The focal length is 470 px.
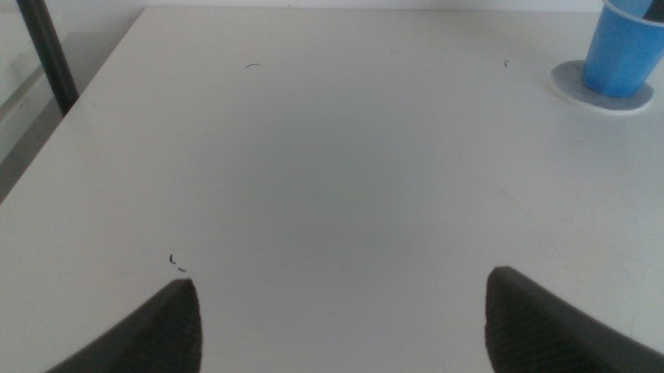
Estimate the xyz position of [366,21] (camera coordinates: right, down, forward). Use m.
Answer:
(0.043, -0.202, 0.575)

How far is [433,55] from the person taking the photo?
50.7 cm

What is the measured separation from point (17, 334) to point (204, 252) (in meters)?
0.104

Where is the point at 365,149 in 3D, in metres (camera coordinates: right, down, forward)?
(0.027, -0.030, 0.375)

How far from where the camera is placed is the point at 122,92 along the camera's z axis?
43.6 centimetres

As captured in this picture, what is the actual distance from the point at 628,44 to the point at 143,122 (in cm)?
41.0

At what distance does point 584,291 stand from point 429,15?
425 millimetres

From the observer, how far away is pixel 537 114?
419 mm

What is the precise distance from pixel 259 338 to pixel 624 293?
209mm

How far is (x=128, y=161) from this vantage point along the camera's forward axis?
0.359 m

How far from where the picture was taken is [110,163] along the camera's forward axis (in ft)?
1.170

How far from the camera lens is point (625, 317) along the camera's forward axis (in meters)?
0.260

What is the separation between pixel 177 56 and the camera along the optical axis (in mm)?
494

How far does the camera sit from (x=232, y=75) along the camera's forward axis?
46.4 cm

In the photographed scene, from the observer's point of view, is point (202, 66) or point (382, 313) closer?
point (382, 313)

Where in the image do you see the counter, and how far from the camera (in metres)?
[310, 165], 0.359 metres

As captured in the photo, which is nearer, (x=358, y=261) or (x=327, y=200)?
(x=358, y=261)
